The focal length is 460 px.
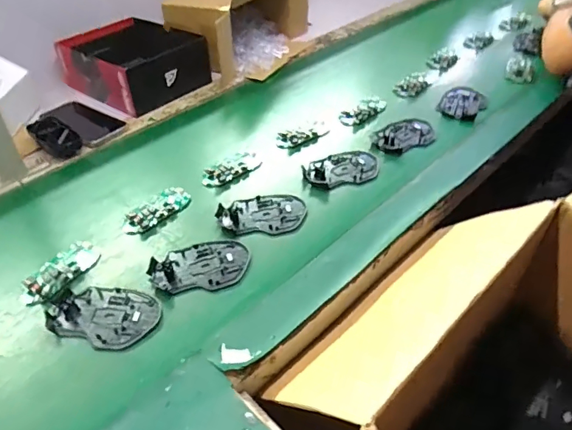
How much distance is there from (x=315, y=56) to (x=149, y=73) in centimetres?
37.6

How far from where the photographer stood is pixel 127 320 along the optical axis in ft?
1.577

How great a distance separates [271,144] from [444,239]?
302mm

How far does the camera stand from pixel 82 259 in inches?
21.42

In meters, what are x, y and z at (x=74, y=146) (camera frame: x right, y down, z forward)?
(-0.325, -0.105, 0.693)

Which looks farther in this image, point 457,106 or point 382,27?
point 382,27

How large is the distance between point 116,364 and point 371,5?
3.733ft

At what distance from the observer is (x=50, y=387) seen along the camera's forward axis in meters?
0.429

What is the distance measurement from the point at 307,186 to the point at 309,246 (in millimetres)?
128

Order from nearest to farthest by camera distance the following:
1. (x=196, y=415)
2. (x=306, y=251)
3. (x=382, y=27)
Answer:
(x=196, y=415), (x=306, y=251), (x=382, y=27)

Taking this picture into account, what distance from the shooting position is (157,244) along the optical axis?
568mm

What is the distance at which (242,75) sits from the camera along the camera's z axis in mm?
907

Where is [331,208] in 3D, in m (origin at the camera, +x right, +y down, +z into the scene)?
(0.060, -0.008, 0.619)

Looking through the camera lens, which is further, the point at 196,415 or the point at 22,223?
the point at 22,223

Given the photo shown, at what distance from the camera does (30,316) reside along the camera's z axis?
485 millimetres

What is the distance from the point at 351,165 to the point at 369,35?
543mm

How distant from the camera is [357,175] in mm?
670

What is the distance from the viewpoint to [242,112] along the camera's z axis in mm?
863

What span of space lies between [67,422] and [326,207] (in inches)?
15.12

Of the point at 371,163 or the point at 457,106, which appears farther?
the point at 457,106

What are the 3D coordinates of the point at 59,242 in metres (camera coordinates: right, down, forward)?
(-0.318, 0.039, 0.633)

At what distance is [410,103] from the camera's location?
2.719 ft

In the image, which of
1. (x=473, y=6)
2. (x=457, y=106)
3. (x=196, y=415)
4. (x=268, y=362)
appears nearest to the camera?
(x=196, y=415)
